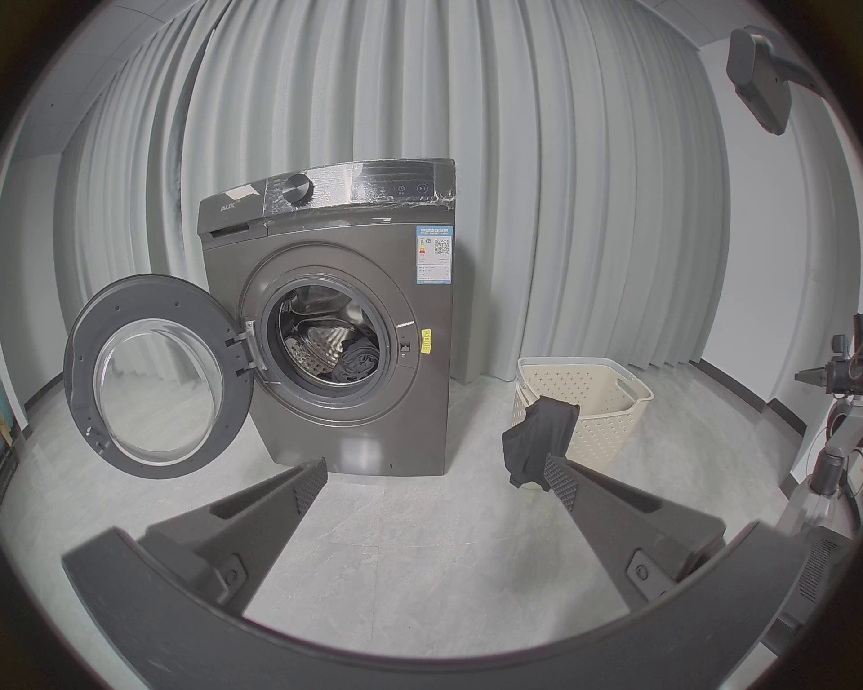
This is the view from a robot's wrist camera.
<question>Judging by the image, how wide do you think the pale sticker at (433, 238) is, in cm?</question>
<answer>About 6.7 cm</answer>
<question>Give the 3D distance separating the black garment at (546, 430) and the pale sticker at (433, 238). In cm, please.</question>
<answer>About 47.1 cm</answer>
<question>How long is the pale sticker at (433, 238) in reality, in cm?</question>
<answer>About 11.1 cm</answer>
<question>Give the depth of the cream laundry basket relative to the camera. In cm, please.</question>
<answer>About 66.2 cm</answer>
